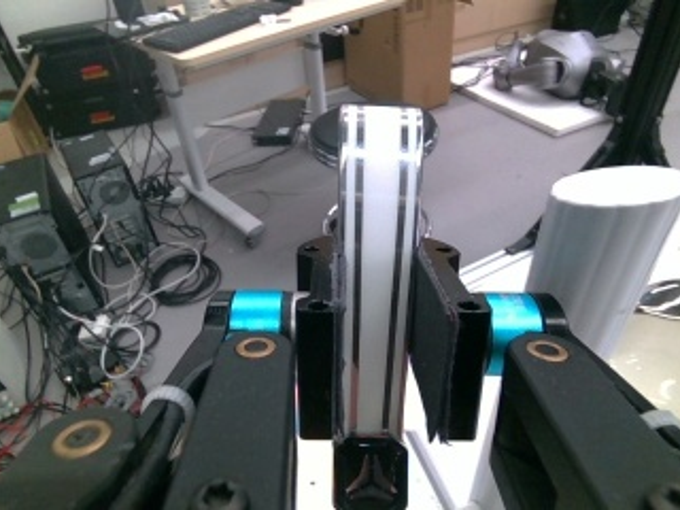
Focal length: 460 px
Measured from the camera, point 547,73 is 203 centimeters away.
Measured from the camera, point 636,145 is 124 centimeters away.
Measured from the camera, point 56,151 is 218 centimeters away.
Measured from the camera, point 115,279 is 142 centimeters away.
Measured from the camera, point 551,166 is 174 centimeters away.
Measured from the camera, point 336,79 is 256 centimeters away.
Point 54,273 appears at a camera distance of 124 centimeters.
